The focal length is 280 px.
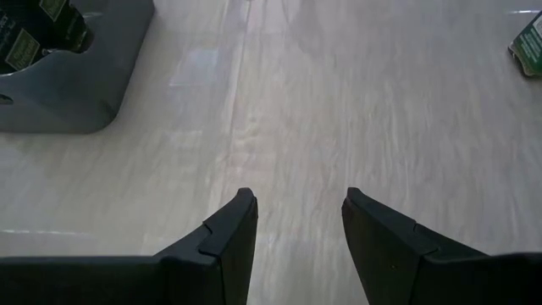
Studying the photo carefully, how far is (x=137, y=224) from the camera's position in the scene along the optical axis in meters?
0.213

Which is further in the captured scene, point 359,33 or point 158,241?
point 359,33

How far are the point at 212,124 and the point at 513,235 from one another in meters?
0.246

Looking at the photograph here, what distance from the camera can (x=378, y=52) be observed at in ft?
0.889

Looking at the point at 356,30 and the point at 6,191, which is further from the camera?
the point at 356,30

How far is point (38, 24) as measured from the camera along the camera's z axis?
0.239 m

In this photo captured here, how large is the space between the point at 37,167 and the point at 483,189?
36.3 cm

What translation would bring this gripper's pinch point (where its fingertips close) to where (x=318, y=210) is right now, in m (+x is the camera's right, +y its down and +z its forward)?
(0.024, 0.023, 0.102)

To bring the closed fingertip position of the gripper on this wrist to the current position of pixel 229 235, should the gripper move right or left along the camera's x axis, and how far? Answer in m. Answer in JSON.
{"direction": "left", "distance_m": 0.021}

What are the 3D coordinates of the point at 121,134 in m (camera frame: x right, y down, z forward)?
(-0.137, -0.019, 0.246)

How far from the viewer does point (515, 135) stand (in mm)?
224

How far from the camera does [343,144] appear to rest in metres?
0.229

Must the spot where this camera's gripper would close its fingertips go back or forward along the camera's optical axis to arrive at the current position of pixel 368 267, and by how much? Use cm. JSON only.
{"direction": "back", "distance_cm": 2.8}

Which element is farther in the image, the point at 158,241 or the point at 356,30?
the point at 356,30

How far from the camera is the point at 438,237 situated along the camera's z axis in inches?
2.62

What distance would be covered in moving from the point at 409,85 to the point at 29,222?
0.339 meters

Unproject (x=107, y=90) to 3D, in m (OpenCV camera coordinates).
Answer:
(-0.141, -0.056, 0.231)

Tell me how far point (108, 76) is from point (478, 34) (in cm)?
35.4

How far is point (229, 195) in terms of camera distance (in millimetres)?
218

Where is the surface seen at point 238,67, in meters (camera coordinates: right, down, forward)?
(-0.035, -0.089, 0.276)

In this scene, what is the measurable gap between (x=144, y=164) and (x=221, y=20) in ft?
0.613

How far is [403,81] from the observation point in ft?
0.829

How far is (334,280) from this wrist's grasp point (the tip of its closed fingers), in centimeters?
11.0

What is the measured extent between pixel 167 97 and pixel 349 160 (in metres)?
0.180

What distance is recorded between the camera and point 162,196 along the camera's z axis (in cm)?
22.4
